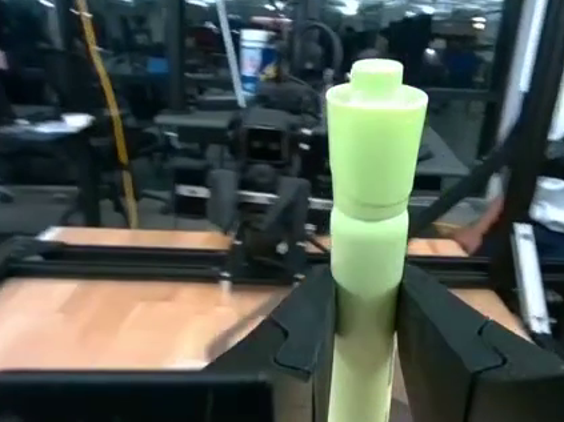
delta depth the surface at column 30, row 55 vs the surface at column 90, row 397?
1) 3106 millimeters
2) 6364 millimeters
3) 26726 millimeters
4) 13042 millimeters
1) 3106 millimeters
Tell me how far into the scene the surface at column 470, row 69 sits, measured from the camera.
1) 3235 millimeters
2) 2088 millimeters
1) 3235 millimeters
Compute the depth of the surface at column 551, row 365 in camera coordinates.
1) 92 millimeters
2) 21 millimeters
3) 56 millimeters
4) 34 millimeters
3) 56 millimeters
